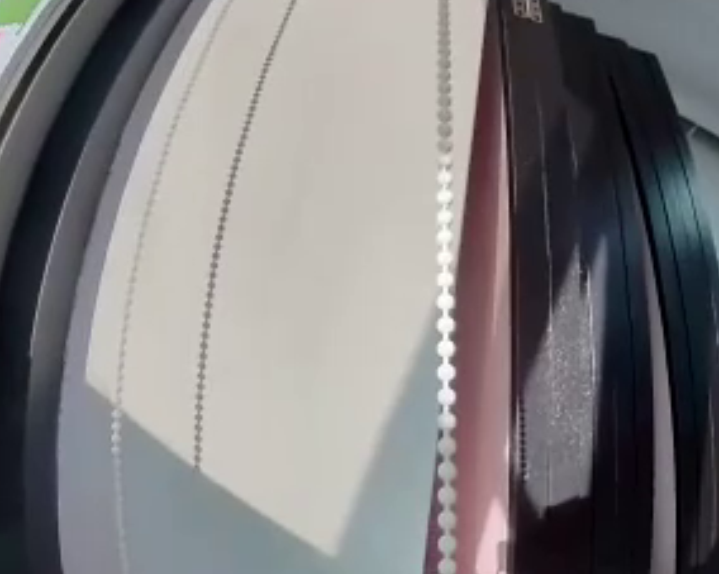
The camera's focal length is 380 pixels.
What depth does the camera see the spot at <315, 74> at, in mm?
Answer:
Looks like 297 mm.
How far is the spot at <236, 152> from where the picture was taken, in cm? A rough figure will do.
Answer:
Roughly 27 cm from the viewpoint.
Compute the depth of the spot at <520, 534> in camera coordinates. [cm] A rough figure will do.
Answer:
24 cm or so.
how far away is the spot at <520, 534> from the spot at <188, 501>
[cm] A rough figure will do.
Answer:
I'd say 24 cm.
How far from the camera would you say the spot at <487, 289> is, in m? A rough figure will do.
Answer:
0.30 m.
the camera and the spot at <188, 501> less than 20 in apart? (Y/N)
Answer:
Y
